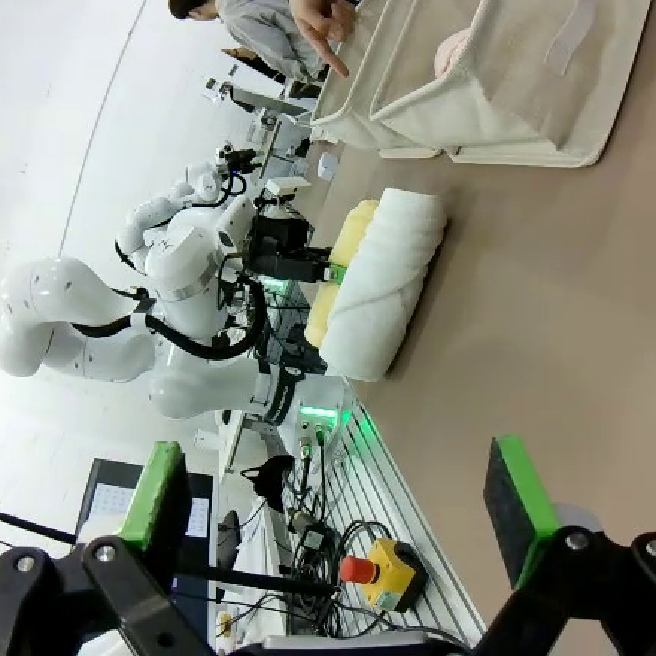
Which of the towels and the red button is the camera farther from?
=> The red button
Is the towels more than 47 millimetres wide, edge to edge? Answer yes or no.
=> Yes
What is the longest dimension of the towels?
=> About 214 millimetres
